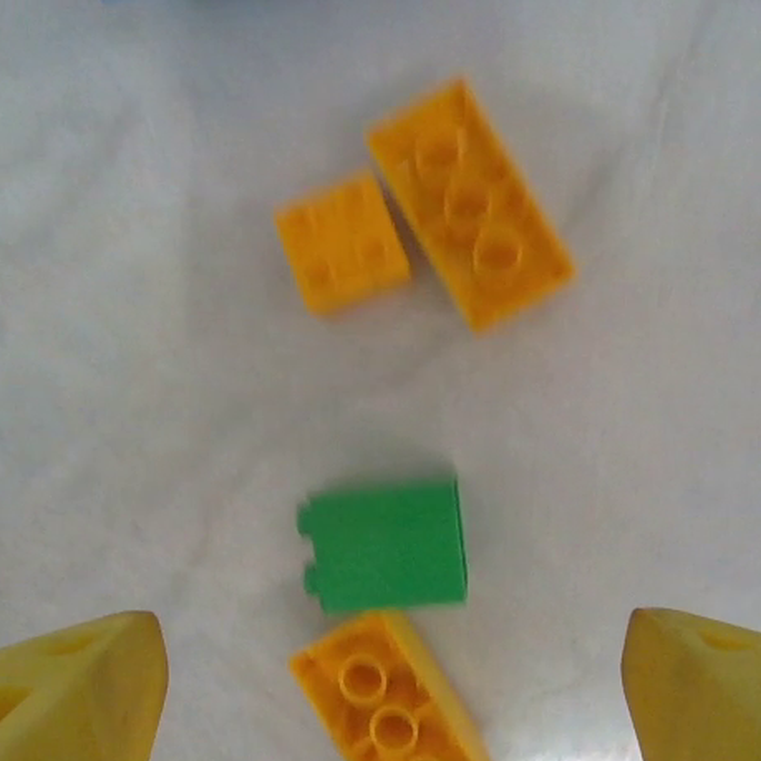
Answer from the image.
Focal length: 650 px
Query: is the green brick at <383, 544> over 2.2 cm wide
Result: Yes
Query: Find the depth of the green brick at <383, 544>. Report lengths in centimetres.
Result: Approximately 16.8 cm.
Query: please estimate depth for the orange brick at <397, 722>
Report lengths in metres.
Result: Depth: 0.178 m.
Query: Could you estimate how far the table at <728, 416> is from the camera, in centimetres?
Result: Estimated at 18.7 cm.
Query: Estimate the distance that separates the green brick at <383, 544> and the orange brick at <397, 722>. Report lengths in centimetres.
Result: Roughly 5.2 cm.
